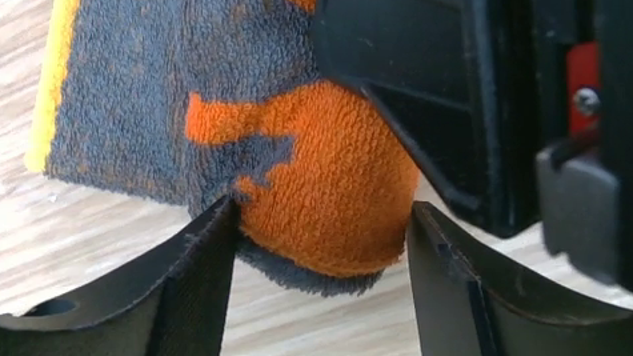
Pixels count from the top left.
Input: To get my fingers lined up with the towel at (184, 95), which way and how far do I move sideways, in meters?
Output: Close to 0.04 meters left.
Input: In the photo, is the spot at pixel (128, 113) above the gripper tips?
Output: Yes.
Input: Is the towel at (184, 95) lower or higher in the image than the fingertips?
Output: In the image, the towel at (184, 95) appears higher than the fingertips.
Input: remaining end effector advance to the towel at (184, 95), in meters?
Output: Roughly 0.02 meters ahead of the tips.
